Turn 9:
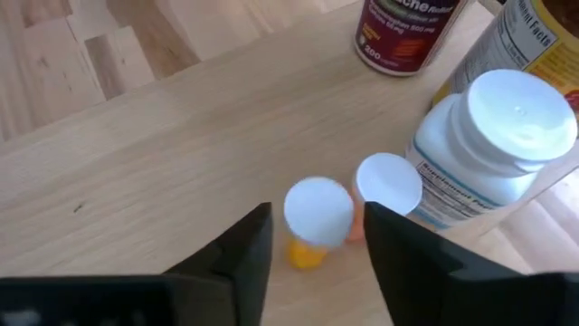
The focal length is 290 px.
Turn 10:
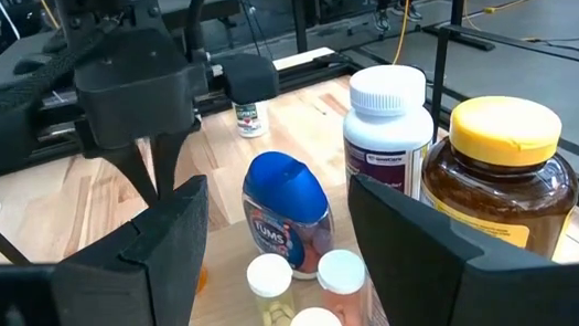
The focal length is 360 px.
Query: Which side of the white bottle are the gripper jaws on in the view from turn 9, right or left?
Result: left
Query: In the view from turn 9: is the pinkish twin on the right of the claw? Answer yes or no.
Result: yes
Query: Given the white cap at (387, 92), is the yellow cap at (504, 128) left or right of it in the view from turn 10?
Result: right
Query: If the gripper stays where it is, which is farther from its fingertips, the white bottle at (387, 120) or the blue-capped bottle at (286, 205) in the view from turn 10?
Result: white bottle
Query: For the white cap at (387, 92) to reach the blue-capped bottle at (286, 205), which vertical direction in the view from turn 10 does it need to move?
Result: down
